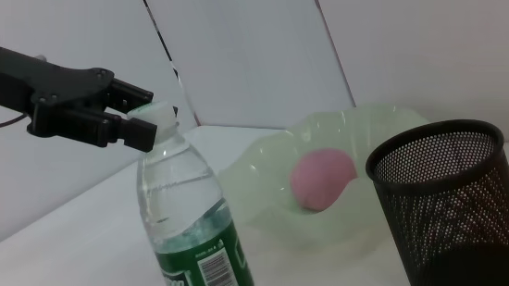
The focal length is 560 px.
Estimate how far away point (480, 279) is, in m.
0.326
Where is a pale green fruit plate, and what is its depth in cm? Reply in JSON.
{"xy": [256, 189], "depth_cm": 57.4}
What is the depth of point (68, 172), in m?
0.889
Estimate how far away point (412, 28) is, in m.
0.555
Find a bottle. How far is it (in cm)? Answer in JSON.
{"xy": [184, 210], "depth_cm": 37.2}
